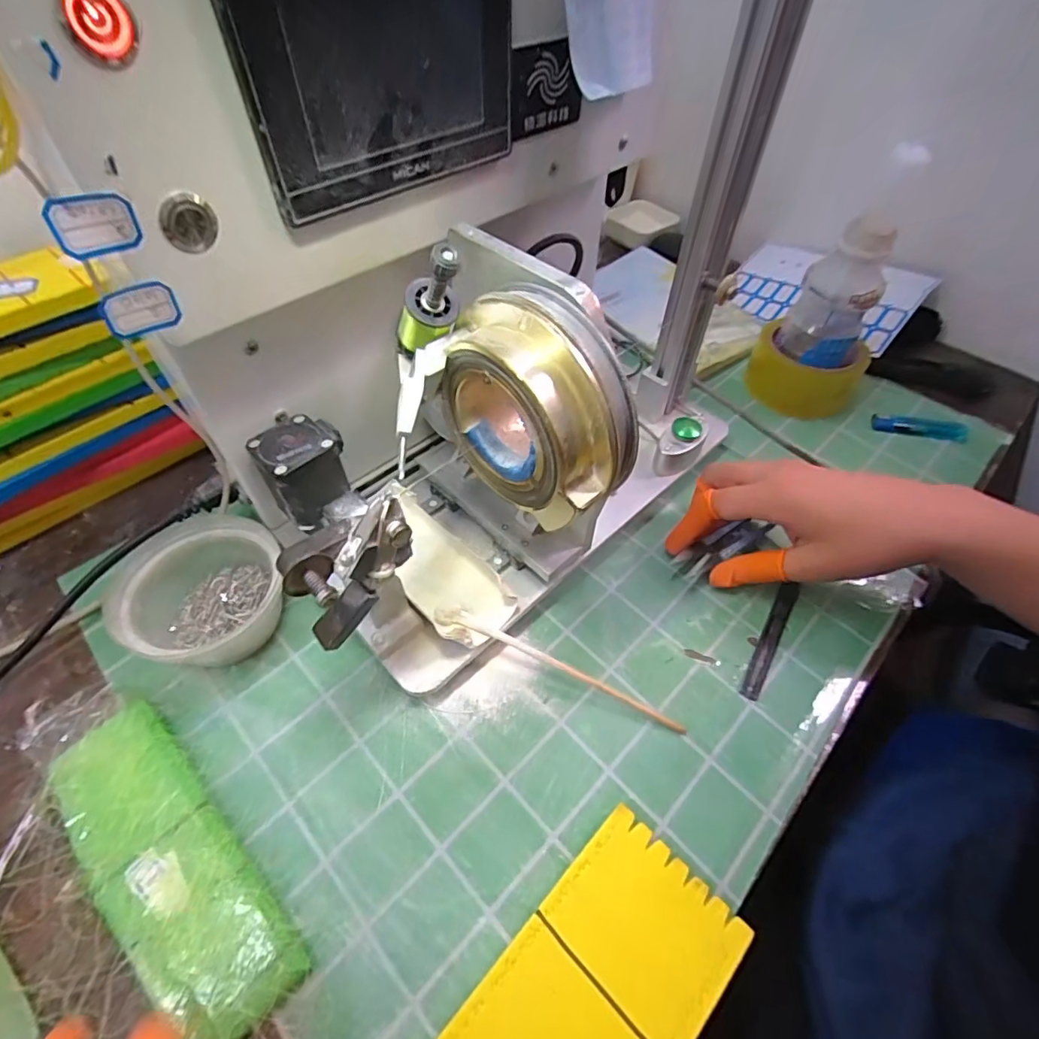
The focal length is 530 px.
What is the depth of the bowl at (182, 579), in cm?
34.4
